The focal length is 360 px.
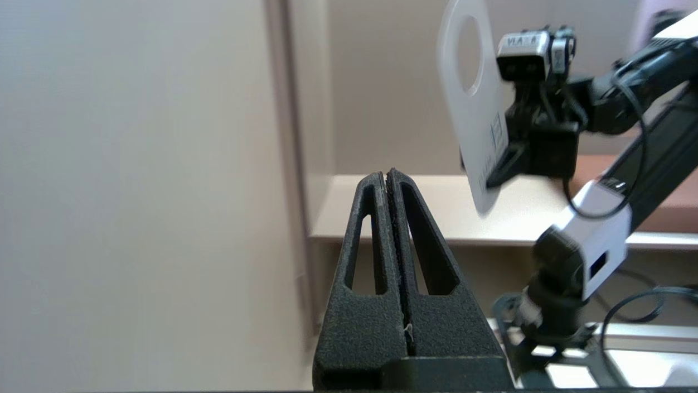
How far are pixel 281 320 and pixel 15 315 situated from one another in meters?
0.678

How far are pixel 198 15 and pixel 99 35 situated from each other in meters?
0.204

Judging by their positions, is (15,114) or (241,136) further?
(241,136)

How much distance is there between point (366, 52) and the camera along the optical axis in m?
1.257

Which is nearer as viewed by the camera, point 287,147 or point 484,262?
point 287,147

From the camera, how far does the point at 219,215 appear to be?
531 millimetres

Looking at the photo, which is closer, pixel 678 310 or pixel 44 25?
pixel 44 25

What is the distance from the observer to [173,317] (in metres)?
0.404

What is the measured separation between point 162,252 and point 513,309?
544 mm

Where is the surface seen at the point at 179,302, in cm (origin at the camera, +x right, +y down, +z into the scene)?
(-19.6, 12.3, 41.8)

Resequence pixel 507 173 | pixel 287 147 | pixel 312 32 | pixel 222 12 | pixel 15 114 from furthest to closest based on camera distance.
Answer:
pixel 312 32, pixel 287 147, pixel 222 12, pixel 507 173, pixel 15 114

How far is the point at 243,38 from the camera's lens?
2.121 ft

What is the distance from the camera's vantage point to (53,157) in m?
0.262

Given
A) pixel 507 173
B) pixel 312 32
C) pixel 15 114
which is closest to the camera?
pixel 15 114

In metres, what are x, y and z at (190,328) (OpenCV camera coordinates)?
(-0.193, 0.160, 0.439)

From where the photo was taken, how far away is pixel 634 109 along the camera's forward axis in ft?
1.277

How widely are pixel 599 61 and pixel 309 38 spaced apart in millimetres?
972

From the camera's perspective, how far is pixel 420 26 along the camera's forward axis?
1206mm

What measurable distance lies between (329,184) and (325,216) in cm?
22.6

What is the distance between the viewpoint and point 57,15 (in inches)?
10.61

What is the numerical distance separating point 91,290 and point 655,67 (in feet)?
1.940

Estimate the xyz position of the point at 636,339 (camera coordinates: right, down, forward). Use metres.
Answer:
(0.905, 0.451, 1.123)

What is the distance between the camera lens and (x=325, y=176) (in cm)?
127.8
